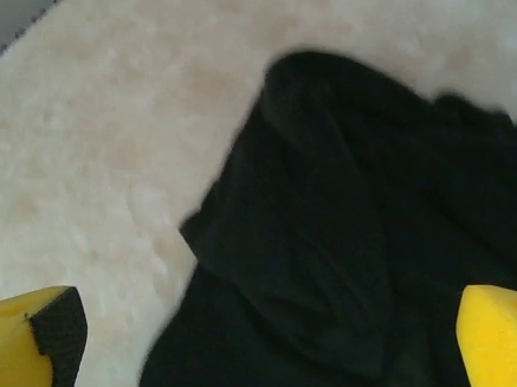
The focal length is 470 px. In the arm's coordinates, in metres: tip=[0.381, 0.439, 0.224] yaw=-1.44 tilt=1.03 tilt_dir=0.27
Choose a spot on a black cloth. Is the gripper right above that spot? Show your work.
Black cloth: at (364, 199)
Where the gripper would land: (346, 384)
Offset right in the picture ≈ 0.021 m
Offset up in the picture ≈ 0.097 m
Picture right, in the arm's axes = (cos(yaw), sin(yaw)) = (cos(-1.44), sin(-1.44)) = (0.130, -0.991)
Picture up, in the arm's axes = (-sin(yaw), cos(yaw)) = (0.991, 0.130)
Move = offset right · picture right + offset up · picture up = 0.021 · (0.130, -0.991) + 0.097 · (0.991, 0.130) = (0.099, -0.008) m
Target = tip + move = (0.381, 0.439) + (0.099, -0.008) = (0.480, 0.431) m
Distance to move = √(0.099² + (-0.008)²) = 0.099 m
Lined up (within 0.02 m)? 0.099 ≥ 0.02, so no
